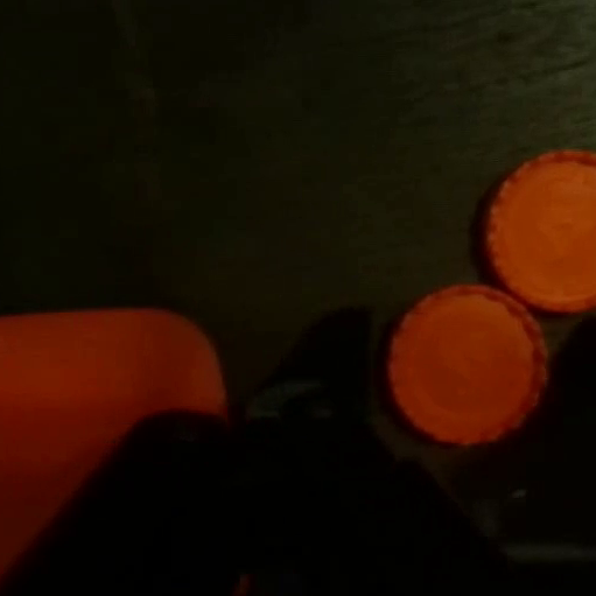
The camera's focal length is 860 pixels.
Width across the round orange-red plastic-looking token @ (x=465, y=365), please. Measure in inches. around 1.2in
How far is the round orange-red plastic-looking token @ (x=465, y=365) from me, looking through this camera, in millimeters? around 165mm
